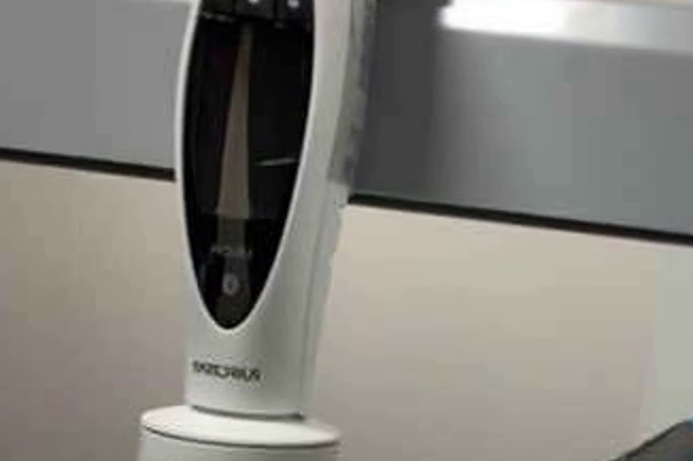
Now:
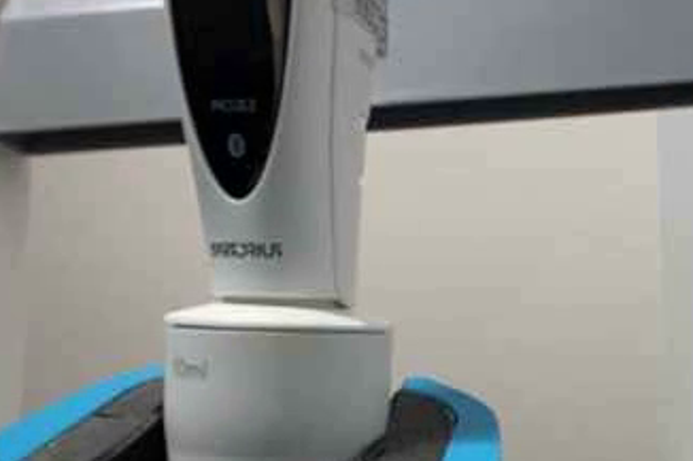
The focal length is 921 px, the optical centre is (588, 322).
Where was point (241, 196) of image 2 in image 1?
moved
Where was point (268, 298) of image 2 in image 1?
moved
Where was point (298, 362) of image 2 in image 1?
moved
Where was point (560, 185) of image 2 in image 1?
hidden
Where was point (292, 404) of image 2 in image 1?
moved
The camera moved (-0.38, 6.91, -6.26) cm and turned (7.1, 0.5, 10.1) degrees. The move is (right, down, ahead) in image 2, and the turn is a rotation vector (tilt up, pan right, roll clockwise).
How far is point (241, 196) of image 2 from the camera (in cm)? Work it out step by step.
In image 1: it moved, so can't triangulate
Depth by eye ≈ 11.4 cm
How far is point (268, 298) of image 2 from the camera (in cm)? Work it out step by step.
In image 1: it moved, so can't triangulate
Depth by eye ≈ 11.6 cm
